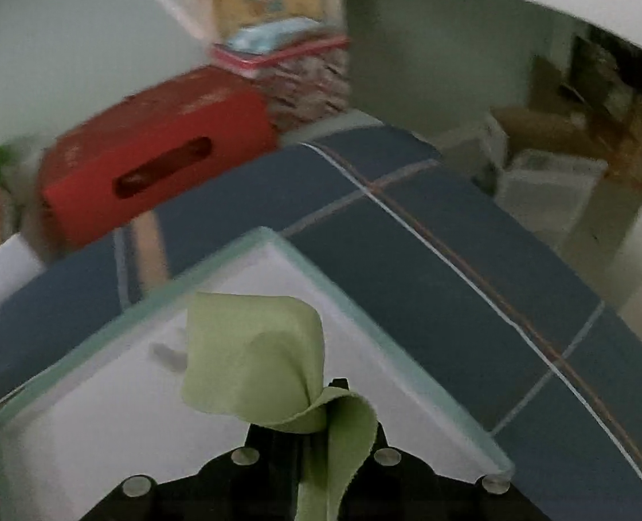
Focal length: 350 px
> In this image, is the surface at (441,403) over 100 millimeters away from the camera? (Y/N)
Y.
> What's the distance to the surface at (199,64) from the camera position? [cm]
60.9 centimeters.
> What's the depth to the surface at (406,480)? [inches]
2.7 inches.
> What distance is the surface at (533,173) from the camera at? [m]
0.481 meters.
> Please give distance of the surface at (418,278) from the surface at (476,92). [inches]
45.5 inches.
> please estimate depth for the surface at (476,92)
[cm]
108.9 centimeters.
